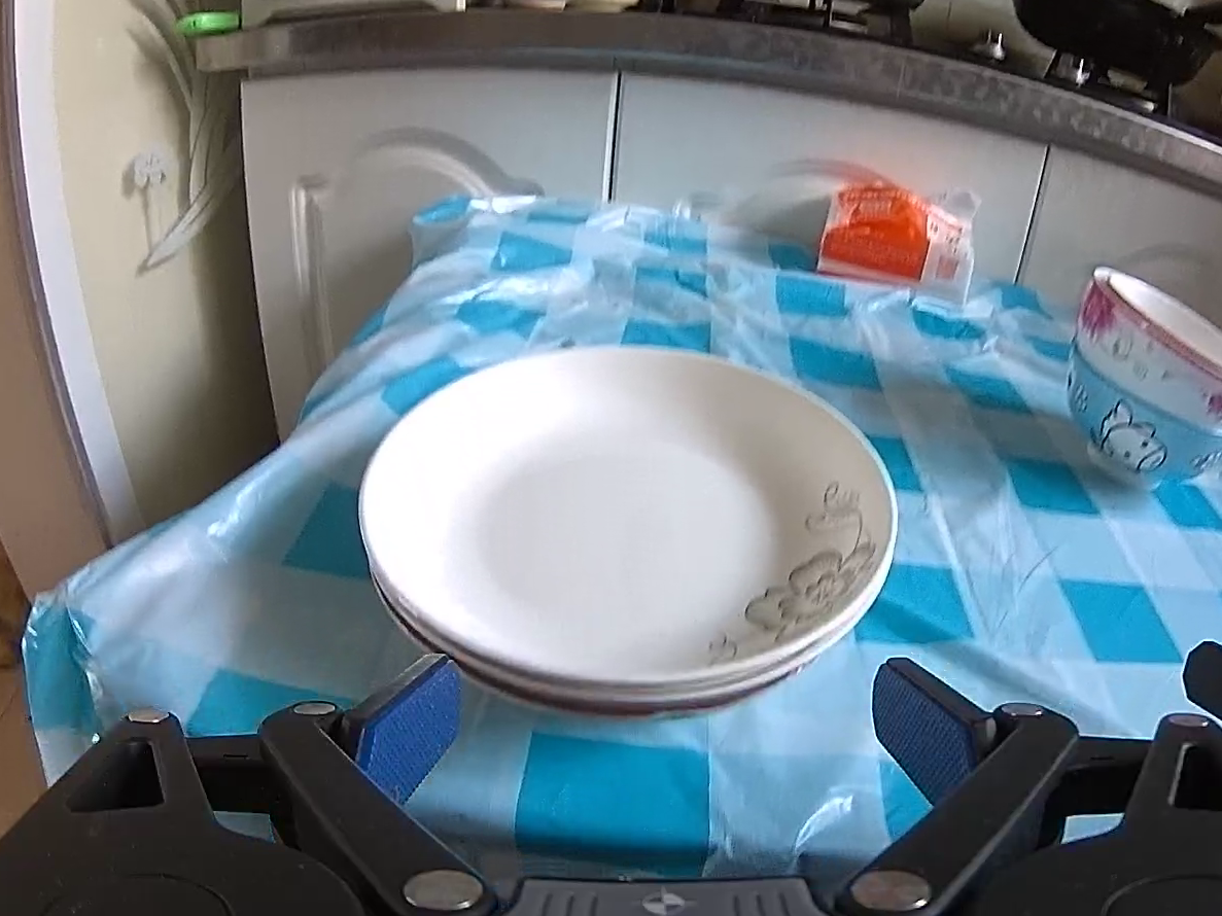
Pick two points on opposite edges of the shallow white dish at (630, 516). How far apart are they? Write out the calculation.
Real span ≈ 16.2 cm
Edge pixels: (360, 496), (894, 536)
Span in pixels = √((894 − 360)² + (536 − 496)²) = 535 px
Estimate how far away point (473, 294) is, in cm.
44.1
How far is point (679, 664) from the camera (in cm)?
21.0
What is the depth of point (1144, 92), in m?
0.68
